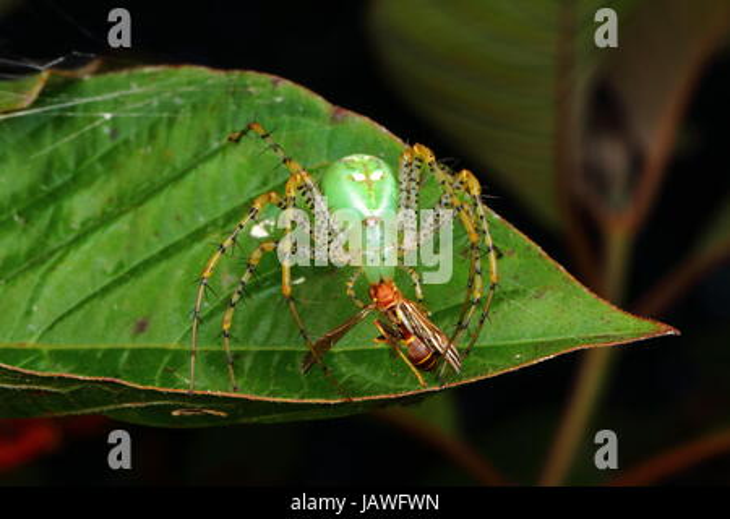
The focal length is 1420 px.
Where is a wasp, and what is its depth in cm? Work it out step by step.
Location: (396, 333)
Edges: (325, 334), (458, 351)
Size in pixels = √((458 − 325)² + (351 − 334)²) = 134 px
Real size ≈ 1.4 cm
Distance from the camera = focal length × real size ÷ size in pixels = 1420 × 1.4 ÷ 134 = 14.8 cm
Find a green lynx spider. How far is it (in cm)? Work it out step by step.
Location: (372, 203)
Edges: (210, 258), (492, 245)
Size in pixels = √((492 − 210)² + (258 − 245)²) = 282 px
Real size ≈ 3.3 cm
Distance from the camera = focal length × real size ÷ size in pixels = 1420 × 3.3 ÷ 282 = 16.6 cm
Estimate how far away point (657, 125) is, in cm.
22.2
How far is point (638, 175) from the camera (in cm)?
22.2
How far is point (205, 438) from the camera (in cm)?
23.7
